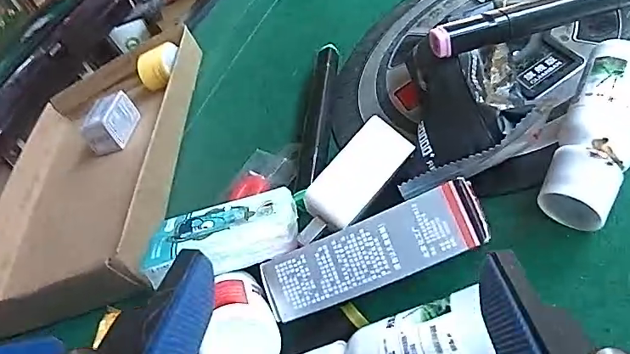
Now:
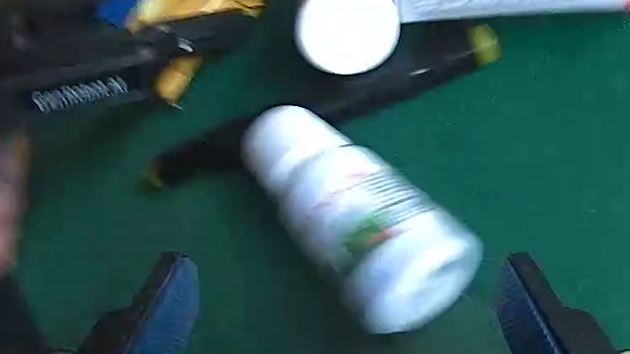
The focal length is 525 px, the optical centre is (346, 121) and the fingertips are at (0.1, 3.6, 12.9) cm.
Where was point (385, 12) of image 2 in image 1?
[265, 324]
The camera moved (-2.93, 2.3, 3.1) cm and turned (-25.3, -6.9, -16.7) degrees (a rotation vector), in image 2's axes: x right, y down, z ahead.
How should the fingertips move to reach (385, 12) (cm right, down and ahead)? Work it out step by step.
In image 1: (265, 324)
Lens distortion: too large to triangulate
Depth by eye ≈ 18.1 cm
Right of the camera = (x - centre x) * depth / focal length = (385 - 346) * 18.1 / 525 = 1.3 cm
Down from the camera = (y - centre y) * depth / focal length = (12 - 121) * 18.1 / 525 = -3.8 cm
Offset = (right, down, depth) - fingertips = (1.3, -3.8, 18.1) - (0.1, 3.6, 12.9) = (1.2, -7.4, 5.2) cm
Is that point where the fingertips would close? no
